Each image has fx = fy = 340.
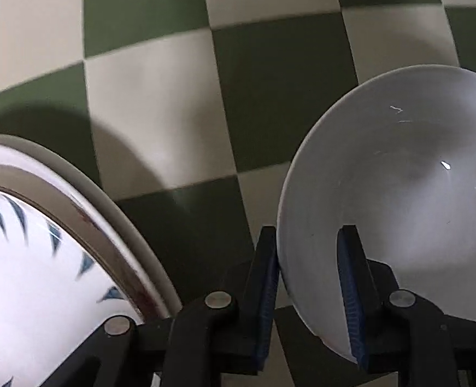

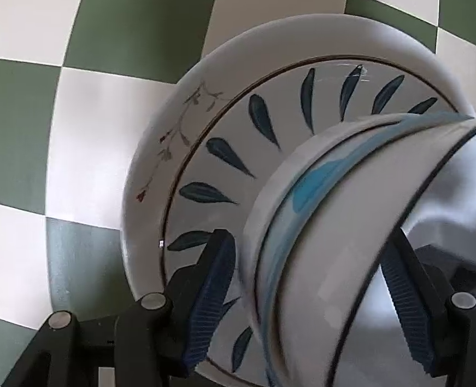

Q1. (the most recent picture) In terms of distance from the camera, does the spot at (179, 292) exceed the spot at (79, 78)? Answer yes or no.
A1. no

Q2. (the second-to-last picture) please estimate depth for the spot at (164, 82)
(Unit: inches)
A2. 6.8in

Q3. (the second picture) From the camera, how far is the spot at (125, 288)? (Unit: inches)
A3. 7.3in

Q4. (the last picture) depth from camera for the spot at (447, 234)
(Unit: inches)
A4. 5.0in

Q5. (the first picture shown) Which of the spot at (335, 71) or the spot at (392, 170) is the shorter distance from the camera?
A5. the spot at (392, 170)

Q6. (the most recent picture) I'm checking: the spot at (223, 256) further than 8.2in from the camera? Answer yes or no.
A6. no

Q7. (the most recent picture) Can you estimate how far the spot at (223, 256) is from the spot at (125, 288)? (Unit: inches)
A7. 4.1in

